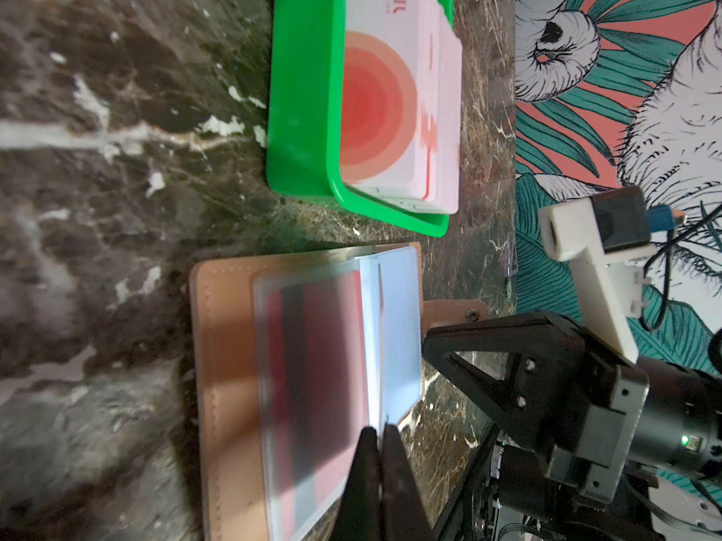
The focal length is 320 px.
Q1. How far away from the viewer does the surface at (603, 5) sit? Reply in plain English.
A1. I'd estimate 53.0cm.

Q2. Guess how far the surface at (616, 535) is from the lens. Reply in plain English.
A2. About 27.5cm from the camera.

Q3. Report the depth value at the surface at (314, 418). Reply in plain English.
A3. That's 12.4cm.

Q4. What's the camera depth reading for the surface at (634, 161)? Reply in plain English.
A4. It's about 50.9cm away.

Q5. Out of the surface at (493, 194) and the surface at (190, 315), which one is the farther away? Reply in plain English.
A5. The surface at (493, 194) is further.

Q6. The surface at (699, 136) — depth? Reply in plain English.
A6. 46.2cm or so.

Q7. Measure how far the surface at (603, 5) and the surface at (314, 418) are from each other. Reply in plain English.
A7. 78.3cm or so.

